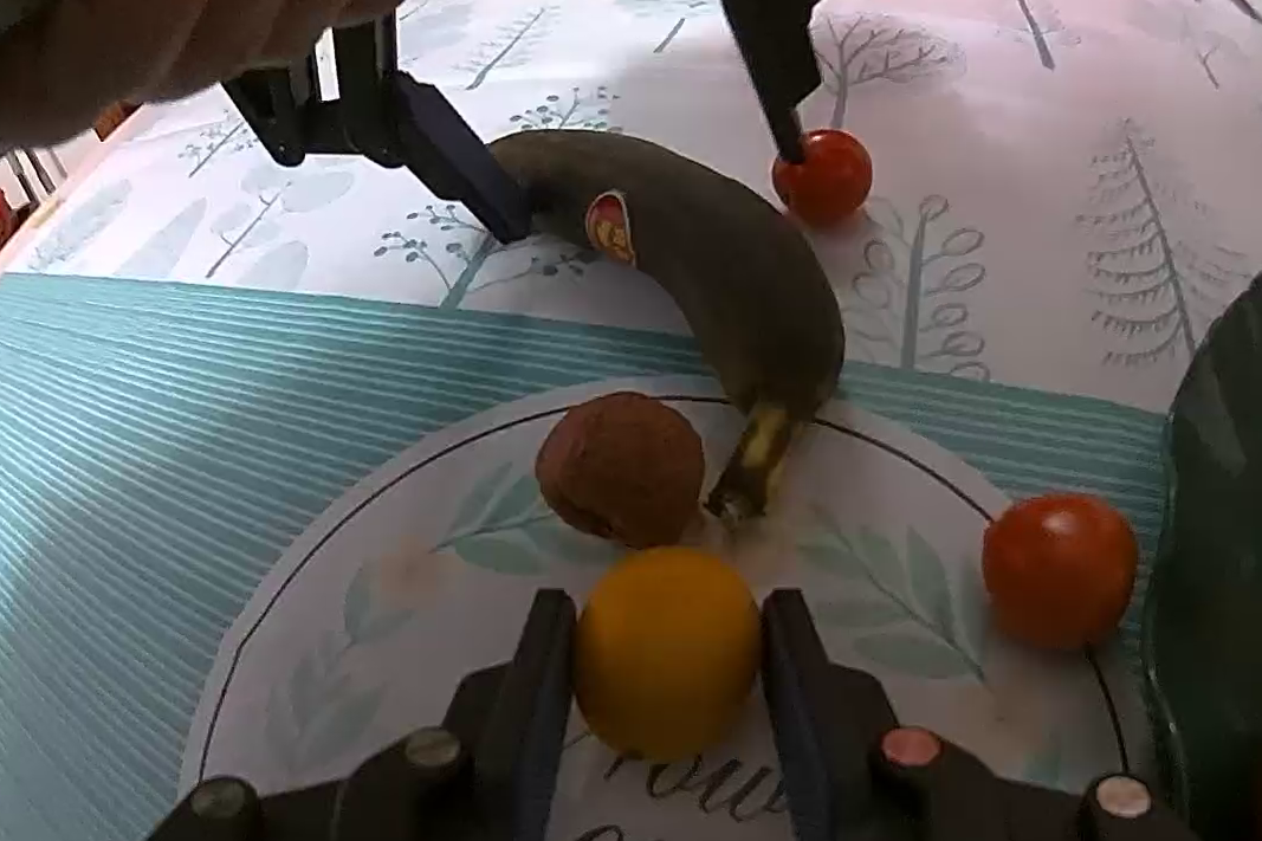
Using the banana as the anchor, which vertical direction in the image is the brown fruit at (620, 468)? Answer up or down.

Down.

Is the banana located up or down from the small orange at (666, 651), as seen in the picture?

Up.

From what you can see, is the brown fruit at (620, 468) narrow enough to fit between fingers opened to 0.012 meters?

No.

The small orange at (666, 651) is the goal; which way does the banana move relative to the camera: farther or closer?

Closer.

